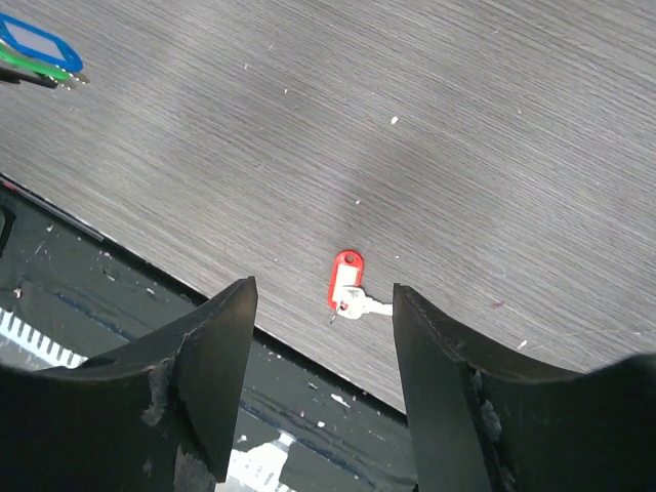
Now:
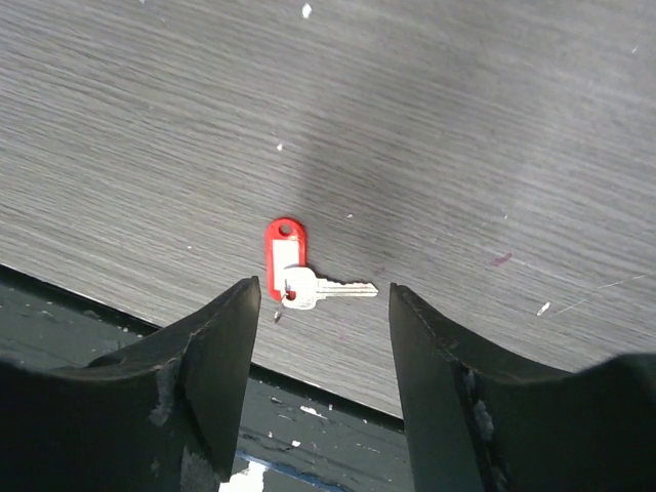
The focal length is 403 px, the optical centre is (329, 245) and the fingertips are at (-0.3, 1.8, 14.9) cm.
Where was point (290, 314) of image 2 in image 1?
[340, 320]
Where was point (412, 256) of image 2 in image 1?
[435, 292]
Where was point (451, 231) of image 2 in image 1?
[465, 279]
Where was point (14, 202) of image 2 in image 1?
[153, 206]
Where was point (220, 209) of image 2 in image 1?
[305, 237]
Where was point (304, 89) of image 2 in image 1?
[383, 168]
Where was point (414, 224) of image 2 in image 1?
[441, 270]
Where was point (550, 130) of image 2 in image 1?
[540, 223]
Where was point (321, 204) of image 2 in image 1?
[378, 245]
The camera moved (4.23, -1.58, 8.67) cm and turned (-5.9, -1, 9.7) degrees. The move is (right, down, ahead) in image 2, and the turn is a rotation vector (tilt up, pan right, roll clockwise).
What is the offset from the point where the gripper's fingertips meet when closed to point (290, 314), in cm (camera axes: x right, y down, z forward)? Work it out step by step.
Match in image 1: (340, 320)
Lens distortion: small
Without the rotation = (340, 320) rotated by (5.9, 1, -9.7) degrees = (356, 275)
Parallax in x = 356 - 290 = 66 px
Pixels from centre = 356 - 329 = 27 px
Depth = (focal length * move right - pixels from centre * move ahead) / parallax = (403 * 4.23 - 27 * 8.67) / 66 = (1704.69 - 234.09) / 66 = 1470.6 / 66 = 22.3 cm
Right of the camera = (x - centre x) * depth / focal length = (290 - 329) * 22.3 / 403 = -2.2 cm
Down from the camera = (y - centre y) * depth / focal length = (314 - 245) * 22.3 / 403 = 3.8 cm
From the fingertips = (right, down, depth) - fingertips = (-2.2, 3.8, 22.3) - (-0.3, 1.8, 14.9) = (-1.9, 2.0, 7.4) cm
Between the fingers? no
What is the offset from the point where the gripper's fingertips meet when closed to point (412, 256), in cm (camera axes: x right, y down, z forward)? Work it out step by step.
Match in image 1: (435, 292)
Lens distortion: small
Without the rotation = (435, 292) rotated by (5.9, 1, -9.7) degrees = (445, 232)
Parallax in x = 445 - 412 = 33 px
Pixels from centre = 445 - 329 = 116 px
Depth = (focal length * move right - pixels from centre * move ahead) / parallax = (403 * 4.23 - 116 * 8.67) / 33 = (1704.69 - 1005.72) / 33 = 698.97 / 33 = 21.2 cm
Right of the camera = (x - centre x) * depth / focal length = (412 - 329) * 21.2 / 403 = 4.4 cm
Down from the camera = (y - centre y) * depth / focal length = (256 - 245) * 21.2 / 403 = 0.6 cm
From the fingertips = (right, down, depth) - fingertips = (4.4, 0.6, 21.2) - (-0.3, 1.8, 14.9) = (4.7, -1.2, 6.3) cm
Between the fingers? no
